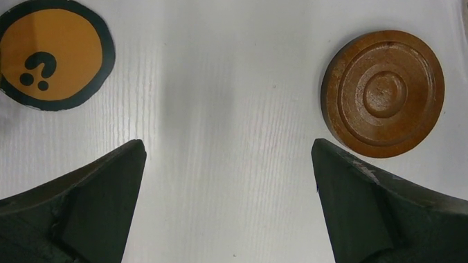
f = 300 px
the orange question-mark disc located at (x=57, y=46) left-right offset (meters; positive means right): -0.13
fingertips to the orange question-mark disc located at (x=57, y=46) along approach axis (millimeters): 96
